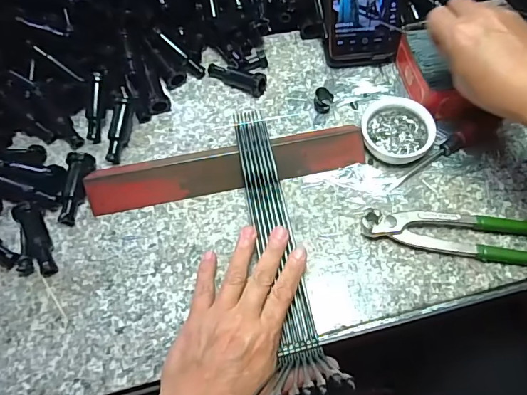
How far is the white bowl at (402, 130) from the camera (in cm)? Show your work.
Endpoints: (360, 129), (436, 129)
Real size ≈ 7.6 cm
Size in the image = 436 − 360 = 76 px
Focal length ≈ 430 px
Depth = focal length × real size ÷ size in the image = 430 × 7.6 ÷ 76 = 43.0 cm
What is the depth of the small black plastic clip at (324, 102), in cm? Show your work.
Endpoints: (323, 86), (323, 114)
Real size ≈ 2.9 cm
Size in the image = 114 − 86 = 28 px
Depth = focal length × real size ÷ size in the image = 430 × 2.9 ÷ 28 = 44.5 cm
